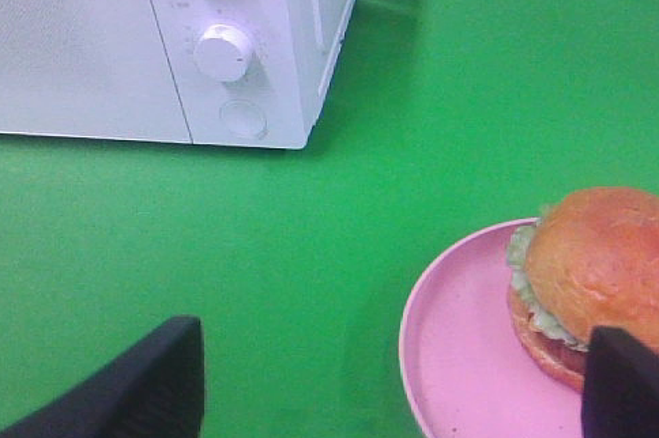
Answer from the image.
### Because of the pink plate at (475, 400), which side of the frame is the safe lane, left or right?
left

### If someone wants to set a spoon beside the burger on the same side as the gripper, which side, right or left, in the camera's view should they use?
left

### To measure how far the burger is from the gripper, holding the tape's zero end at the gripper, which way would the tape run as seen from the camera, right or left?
right

